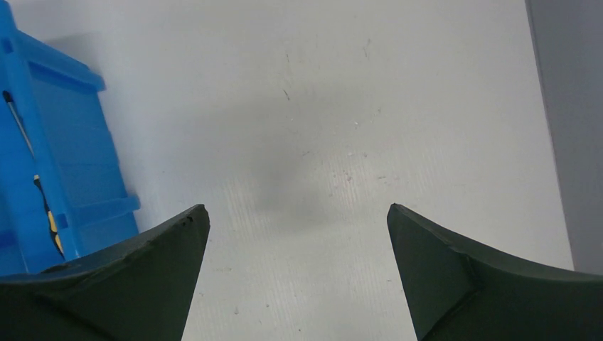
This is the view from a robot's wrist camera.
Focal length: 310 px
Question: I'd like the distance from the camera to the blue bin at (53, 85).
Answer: 0.259 m

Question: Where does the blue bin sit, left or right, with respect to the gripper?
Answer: Left

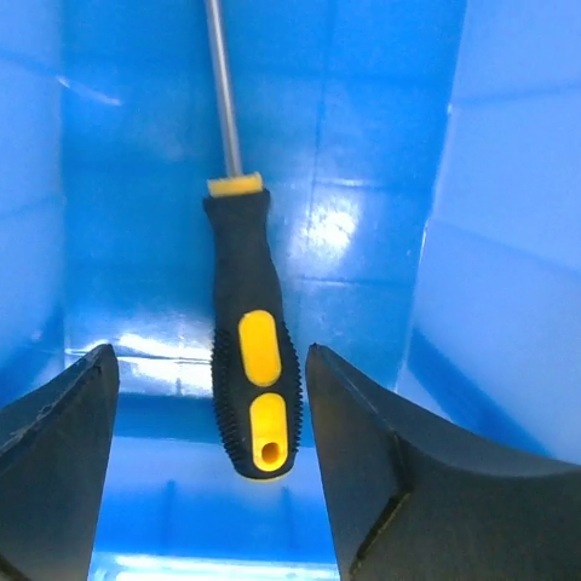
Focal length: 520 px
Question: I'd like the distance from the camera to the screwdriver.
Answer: 0.158 m

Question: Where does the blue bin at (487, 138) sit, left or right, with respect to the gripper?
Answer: Right

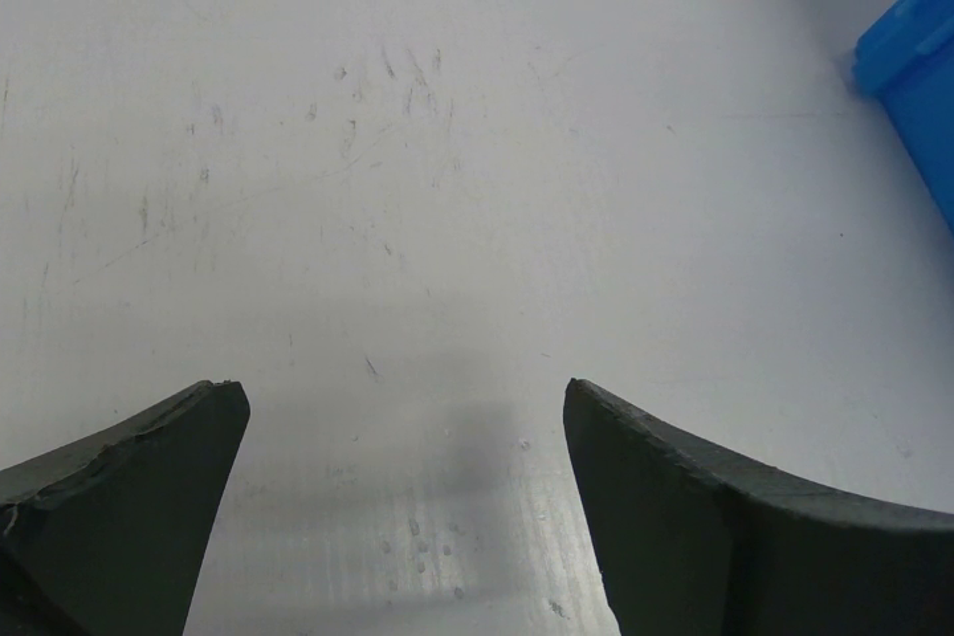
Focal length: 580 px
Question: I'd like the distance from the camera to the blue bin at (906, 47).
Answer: 0.243 m

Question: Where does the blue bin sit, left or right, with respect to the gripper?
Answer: Right

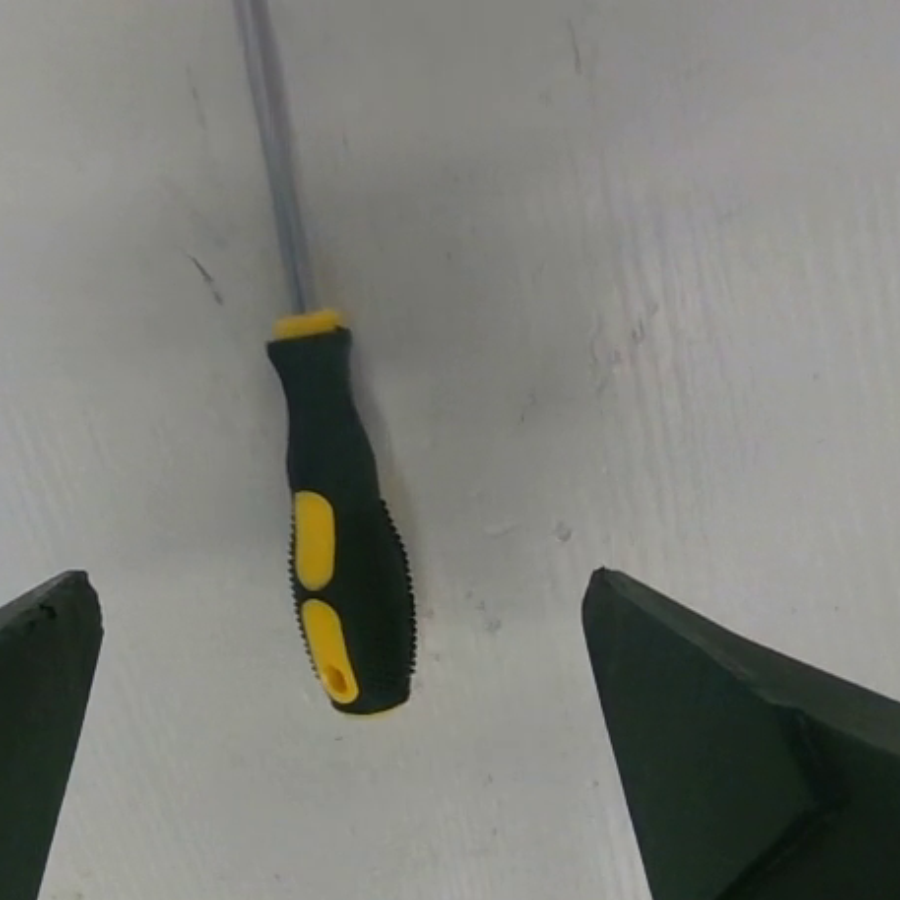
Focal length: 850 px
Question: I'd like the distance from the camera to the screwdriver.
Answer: 0.204 m

